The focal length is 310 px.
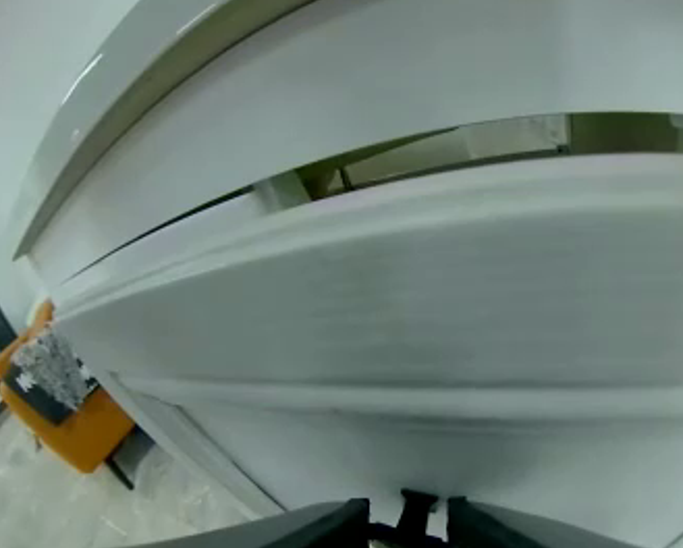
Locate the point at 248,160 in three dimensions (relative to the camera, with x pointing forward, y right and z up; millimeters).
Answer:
(227, -67, 82)

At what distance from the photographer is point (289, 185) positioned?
26.2 cm

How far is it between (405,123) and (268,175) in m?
0.103

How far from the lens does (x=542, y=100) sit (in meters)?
0.130

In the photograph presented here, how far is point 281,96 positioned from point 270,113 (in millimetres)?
13

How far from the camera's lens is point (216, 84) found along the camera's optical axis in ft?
0.677

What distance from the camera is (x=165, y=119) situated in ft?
0.776

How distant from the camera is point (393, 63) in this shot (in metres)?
0.157

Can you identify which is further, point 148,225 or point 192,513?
point 192,513

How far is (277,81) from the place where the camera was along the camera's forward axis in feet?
0.624

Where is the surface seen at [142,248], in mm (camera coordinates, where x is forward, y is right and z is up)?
(331, -218, 35)

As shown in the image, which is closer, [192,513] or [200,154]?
[200,154]

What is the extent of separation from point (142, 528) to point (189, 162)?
1023 mm

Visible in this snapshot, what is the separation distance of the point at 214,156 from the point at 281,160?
5.9 centimetres

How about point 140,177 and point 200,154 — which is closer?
point 200,154

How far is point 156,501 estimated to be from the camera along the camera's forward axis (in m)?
0.748

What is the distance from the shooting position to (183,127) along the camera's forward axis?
23.5 centimetres
